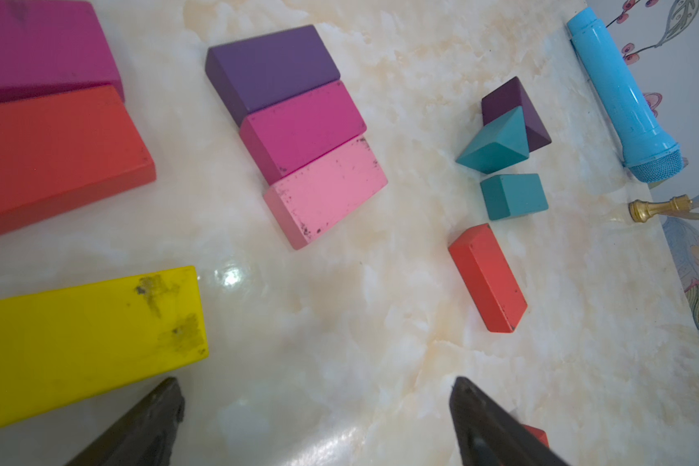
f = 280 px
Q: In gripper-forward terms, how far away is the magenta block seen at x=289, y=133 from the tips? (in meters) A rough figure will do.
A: 0.07 m.
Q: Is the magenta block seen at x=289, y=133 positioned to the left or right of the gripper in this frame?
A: Left.
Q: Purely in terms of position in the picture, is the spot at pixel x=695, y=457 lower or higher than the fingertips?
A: Lower.
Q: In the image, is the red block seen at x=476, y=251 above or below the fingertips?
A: Above.
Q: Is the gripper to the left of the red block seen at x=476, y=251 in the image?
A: Yes.
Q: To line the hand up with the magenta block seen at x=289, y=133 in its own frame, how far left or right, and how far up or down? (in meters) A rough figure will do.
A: 0.01 m to the left, 0.07 m up.
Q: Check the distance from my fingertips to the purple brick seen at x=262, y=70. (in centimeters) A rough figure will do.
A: 12 cm.
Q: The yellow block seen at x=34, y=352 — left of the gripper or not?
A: Yes.
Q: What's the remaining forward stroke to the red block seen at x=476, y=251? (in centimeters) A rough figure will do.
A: 9 cm.
